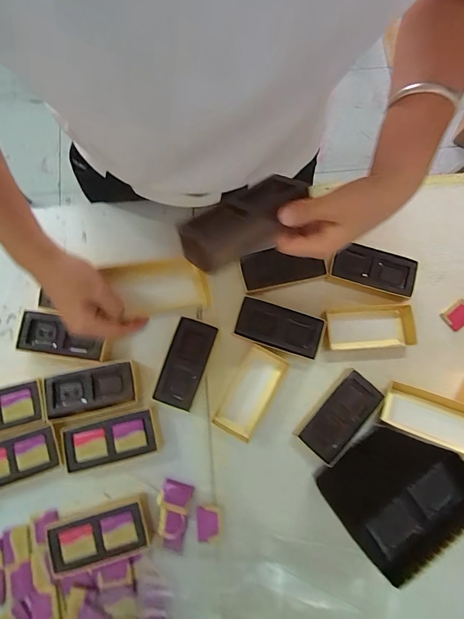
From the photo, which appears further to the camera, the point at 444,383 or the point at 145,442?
the point at 444,383

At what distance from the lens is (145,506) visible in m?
0.43

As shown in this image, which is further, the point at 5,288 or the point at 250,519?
the point at 5,288

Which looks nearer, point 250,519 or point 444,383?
point 250,519

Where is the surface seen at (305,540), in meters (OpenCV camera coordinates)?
(0.090, 0.283, 0.413)

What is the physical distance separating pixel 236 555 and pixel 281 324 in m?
0.29

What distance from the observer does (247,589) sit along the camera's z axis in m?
0.40

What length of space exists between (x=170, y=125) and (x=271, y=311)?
260 mm

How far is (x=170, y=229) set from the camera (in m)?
0.50

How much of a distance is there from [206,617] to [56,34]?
1.844ft

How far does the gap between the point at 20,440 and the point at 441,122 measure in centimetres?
55.6

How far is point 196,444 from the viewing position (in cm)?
44.4

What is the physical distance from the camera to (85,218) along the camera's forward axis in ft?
1.66

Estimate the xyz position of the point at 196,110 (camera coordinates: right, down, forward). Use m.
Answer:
(-0.026, -0.149, 0.254)

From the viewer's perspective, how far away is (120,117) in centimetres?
24.5

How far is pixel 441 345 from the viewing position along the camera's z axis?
477 mm

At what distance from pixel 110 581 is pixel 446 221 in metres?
0.67

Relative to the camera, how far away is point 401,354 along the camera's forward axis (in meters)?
0.47

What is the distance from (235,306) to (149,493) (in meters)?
0.27

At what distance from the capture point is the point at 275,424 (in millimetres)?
444

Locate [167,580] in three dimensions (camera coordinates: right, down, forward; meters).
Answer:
(-0.077, 0.325, 0.405)
